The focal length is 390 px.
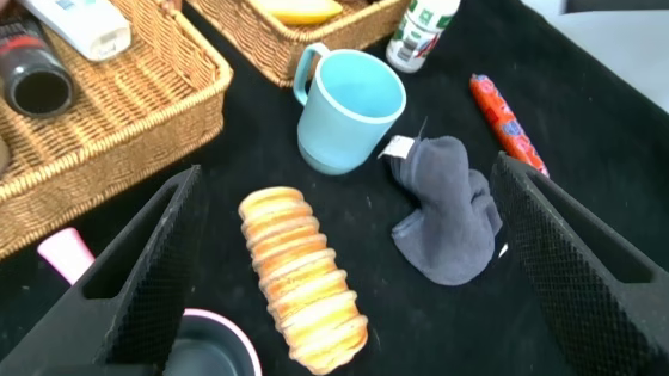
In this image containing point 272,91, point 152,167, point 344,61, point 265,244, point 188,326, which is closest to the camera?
point 188,326

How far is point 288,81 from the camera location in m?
0.418

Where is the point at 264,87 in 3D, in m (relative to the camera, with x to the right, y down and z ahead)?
(-0.075, -0.107, 0.409)

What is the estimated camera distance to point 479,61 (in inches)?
22.19

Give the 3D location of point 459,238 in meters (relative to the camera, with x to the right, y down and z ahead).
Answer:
(0.109, 0.044, 0.344)

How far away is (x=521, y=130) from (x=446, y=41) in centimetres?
18.1

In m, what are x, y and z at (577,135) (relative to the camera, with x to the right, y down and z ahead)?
(0.336, -0.073, 0.545)

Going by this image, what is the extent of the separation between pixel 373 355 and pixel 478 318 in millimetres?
110

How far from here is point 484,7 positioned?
64.8cm

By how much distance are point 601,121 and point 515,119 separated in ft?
0.655

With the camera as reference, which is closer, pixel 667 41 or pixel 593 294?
pixel 593 294

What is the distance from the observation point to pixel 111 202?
297mm

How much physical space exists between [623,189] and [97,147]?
595 millimetres

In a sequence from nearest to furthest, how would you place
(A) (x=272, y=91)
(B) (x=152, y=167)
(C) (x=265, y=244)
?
(C) (x=265, y=244), (B) (x=152, y=167), (A) (x=272, y=91)

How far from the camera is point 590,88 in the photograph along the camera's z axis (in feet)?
2.027

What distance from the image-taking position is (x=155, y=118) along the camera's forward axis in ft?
0.889

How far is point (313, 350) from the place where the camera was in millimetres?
262

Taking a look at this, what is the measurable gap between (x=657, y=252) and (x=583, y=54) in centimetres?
36.5

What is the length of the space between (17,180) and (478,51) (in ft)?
1.874

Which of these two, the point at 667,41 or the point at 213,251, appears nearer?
the point at 213,251

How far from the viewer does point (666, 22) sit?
61.7cm

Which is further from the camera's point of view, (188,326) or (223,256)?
(223,256)

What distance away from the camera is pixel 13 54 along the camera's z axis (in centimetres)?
27.1
